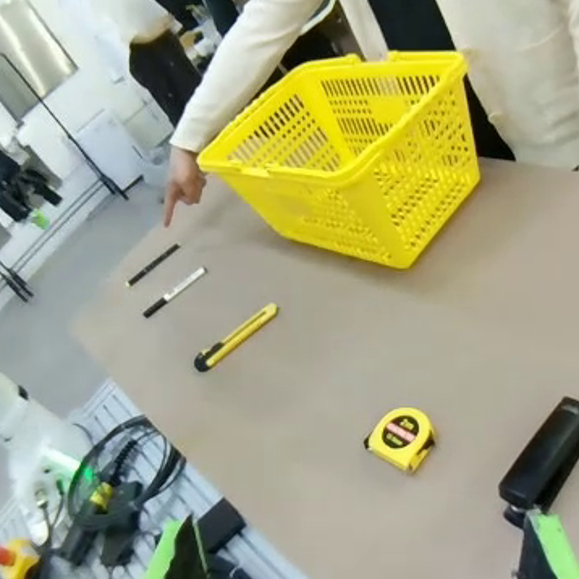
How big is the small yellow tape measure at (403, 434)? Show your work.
Real size ≈ 6.0 cm
Endpoints: (386, 460), (421, 411)
Apparent size = sqrt((421 - 386)^2 + (460 - 411)^2) = 60 px
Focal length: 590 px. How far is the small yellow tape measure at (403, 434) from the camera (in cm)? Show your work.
Distance = focal length * real size / apparent size = 590 * 6.0 / 60 = 59.0 cm
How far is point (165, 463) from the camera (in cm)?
92.1
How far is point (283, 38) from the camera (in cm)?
90.6
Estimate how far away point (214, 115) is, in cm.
93.6
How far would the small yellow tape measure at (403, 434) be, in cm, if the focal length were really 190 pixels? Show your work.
Distance = focal length * real size / apparent size = 190 * 6.0 / 60 = 19.0 cm
